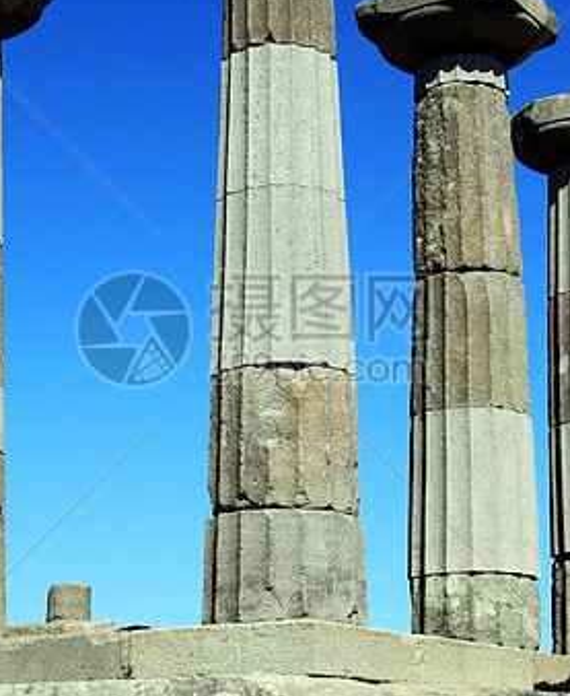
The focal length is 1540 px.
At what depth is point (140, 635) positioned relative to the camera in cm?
1069

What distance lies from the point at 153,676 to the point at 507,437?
6.56m

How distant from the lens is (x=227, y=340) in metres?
12.2

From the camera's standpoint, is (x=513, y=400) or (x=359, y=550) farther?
(x=513, y=400)

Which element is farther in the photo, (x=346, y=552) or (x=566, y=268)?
(x=566, y=268)

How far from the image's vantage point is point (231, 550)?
11560 mm

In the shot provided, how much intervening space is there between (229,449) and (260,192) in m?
2.10

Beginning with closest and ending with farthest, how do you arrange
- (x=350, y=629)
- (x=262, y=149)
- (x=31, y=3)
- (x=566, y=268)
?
(x=350, y=629) → (x=262, y=149) → (x=31, y=3) → (x=566, y=268)

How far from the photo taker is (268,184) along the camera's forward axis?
1231 centimetres

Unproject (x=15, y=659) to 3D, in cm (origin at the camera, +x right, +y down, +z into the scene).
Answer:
(-203, 235, 1157)

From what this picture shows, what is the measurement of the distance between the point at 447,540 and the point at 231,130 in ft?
17.7

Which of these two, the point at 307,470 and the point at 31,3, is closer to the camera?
the point at 307,470

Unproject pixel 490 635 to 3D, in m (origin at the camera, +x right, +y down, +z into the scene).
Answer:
(2.03, 2.84, 15.31)

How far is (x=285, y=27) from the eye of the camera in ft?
41.8

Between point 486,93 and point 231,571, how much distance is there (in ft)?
24.0

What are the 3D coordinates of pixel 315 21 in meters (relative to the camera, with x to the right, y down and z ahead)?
(0.26, -2.73, 12.84)

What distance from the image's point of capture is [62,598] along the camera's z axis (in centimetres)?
2170

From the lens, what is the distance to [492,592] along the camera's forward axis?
50.9 ft

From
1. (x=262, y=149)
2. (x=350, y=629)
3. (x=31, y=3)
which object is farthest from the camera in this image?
(x=31, y=3)

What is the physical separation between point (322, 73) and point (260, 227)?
1.53 meters

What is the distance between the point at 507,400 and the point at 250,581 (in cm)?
563

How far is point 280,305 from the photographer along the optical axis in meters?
12.0

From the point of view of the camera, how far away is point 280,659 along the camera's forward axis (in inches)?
396
